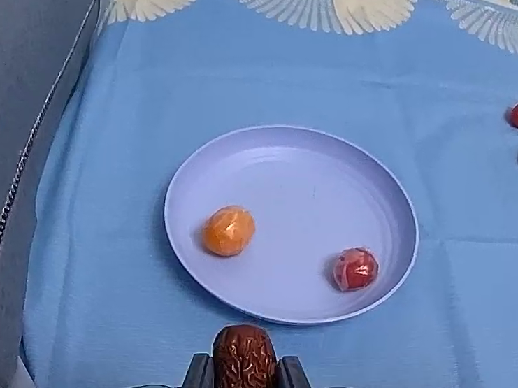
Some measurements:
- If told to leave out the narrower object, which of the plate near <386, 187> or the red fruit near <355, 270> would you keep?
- The plate
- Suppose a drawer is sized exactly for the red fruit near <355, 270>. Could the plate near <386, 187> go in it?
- No
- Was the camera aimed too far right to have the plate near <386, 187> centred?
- No
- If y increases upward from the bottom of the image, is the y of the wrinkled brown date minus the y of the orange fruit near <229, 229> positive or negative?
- Negative
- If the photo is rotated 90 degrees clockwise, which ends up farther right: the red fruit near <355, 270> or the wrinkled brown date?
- The red fruit
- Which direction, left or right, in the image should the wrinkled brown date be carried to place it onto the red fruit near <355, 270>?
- Right
